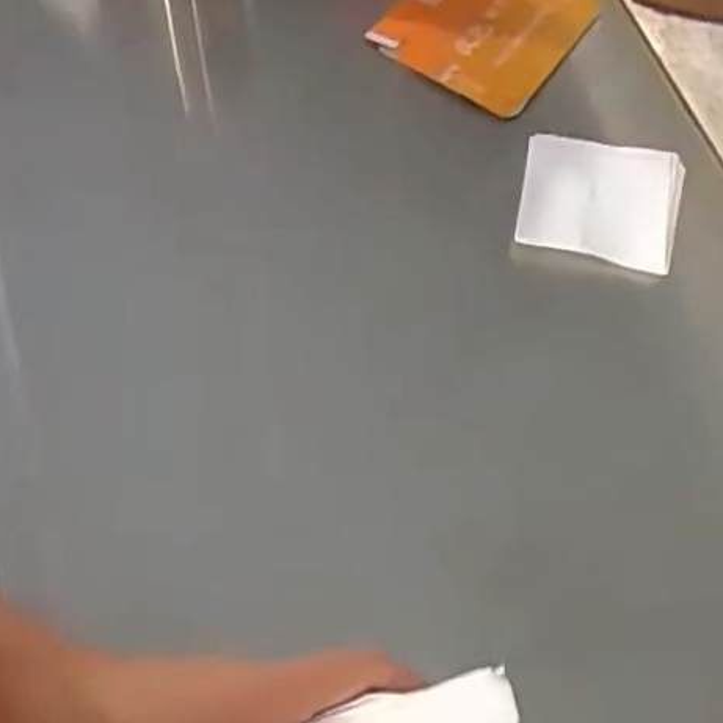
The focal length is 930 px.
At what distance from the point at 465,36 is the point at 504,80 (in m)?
0.052

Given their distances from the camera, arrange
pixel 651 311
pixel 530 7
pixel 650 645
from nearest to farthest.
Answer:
pixel 650 645 < pixel 651 311 < pixel 530 7

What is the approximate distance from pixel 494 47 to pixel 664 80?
0.411 feet

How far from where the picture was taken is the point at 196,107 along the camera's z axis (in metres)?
0.741

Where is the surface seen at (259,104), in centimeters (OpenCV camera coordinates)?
(-8.0, -20.5, 72.3)

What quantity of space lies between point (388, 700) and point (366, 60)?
0.469 metres

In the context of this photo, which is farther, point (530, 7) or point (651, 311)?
point (530, 7)

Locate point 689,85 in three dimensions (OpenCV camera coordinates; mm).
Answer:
(230, -194, 625)

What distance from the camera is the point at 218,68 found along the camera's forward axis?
2.439 ft

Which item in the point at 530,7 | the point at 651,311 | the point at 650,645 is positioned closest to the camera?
the point at 650,645

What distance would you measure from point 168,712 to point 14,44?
0.577 metres

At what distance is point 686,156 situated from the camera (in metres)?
0.609

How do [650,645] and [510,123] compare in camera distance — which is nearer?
[650,645]

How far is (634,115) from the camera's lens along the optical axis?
620mm

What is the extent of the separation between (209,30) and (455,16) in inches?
8.20

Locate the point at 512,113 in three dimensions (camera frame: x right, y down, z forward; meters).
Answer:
(0.107, -0.176, 0.638)

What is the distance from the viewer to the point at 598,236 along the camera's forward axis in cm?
58.4

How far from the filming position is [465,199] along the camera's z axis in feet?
2.059

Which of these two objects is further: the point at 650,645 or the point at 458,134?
the point at 458,134

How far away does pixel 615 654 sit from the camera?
490 millimetres

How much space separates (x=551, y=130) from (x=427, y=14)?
139 mm

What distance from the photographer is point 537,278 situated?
608 millimetres

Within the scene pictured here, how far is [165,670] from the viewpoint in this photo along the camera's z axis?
0.367 meters
